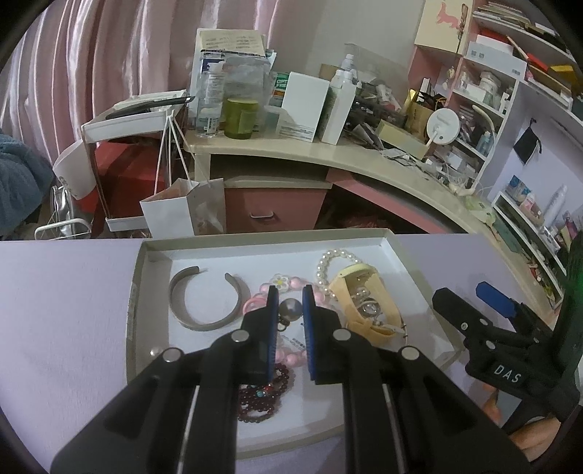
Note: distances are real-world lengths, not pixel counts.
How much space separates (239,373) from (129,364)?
0.109 meters

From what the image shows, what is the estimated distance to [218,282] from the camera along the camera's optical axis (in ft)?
0.659

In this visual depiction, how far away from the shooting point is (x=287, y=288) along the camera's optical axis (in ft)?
0.682

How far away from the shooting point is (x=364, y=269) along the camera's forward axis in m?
0.204

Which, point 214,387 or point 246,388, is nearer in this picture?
point 214,387

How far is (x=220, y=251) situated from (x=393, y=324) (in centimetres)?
18.6

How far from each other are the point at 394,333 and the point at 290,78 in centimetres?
58.2

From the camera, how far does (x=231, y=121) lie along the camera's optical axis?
1.510 ft

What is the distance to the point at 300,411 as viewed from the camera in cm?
13.2

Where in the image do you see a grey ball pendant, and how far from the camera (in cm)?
(290, 307), 12.0 cm

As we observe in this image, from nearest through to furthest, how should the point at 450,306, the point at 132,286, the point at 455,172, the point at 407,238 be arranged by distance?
1. the point at 450,306
2. the point at 132,286
3. the point at 407,238
4. the point at 455,172

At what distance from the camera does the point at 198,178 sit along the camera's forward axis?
465mm

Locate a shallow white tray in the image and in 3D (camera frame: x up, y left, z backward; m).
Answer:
[153,255], at (-0.017, 0.135, -0.191)

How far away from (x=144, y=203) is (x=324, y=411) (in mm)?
469

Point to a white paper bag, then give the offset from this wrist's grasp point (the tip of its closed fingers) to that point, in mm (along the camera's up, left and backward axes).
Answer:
(182, 212), offset (89, 220, -287)

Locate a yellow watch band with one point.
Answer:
(368, 303)

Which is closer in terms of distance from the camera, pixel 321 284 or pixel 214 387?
pixel 214 387

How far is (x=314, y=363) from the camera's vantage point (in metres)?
0.068

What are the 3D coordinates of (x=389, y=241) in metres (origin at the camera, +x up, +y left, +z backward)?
(-0.004, -0.133, -0.281)

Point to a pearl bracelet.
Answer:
(327, 259)

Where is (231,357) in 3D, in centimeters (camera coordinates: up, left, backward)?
(-4.0, 2.0, -6.6)

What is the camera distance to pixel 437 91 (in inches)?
30.25

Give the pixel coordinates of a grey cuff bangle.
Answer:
(204,303)
